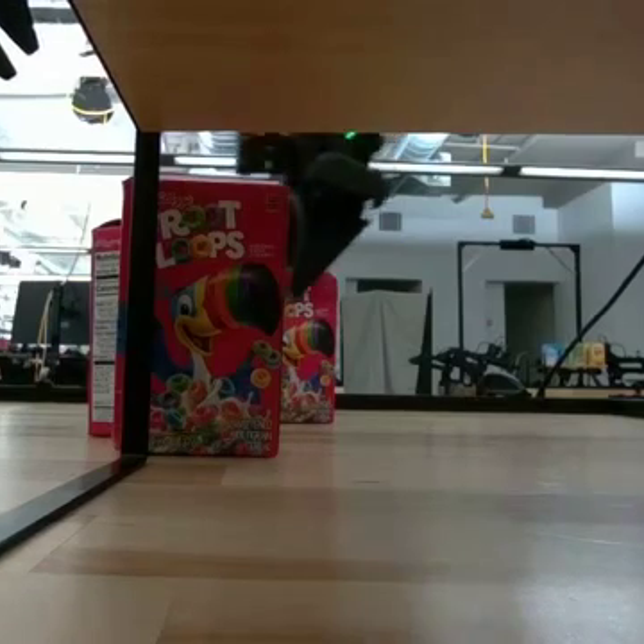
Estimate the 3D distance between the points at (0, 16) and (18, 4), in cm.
1.7
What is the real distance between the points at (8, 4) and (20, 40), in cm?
2.2
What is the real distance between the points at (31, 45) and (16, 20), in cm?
1.7
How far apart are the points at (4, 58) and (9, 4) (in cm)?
6.5
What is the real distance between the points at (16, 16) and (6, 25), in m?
0.011
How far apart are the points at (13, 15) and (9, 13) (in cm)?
0.3
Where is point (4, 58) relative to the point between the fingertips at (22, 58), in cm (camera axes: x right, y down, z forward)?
-2.0, -0.8, 1.7
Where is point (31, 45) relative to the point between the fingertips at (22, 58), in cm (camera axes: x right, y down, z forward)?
1.6, 0.3, -2.6
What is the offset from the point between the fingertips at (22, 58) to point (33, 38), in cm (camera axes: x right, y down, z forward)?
1.8, -0.2, -2.6
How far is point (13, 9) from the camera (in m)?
0.396
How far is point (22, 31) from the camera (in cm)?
40.3
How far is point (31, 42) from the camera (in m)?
0.409
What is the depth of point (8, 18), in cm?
39.5
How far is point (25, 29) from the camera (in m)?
0.405
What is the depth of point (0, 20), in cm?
39.2
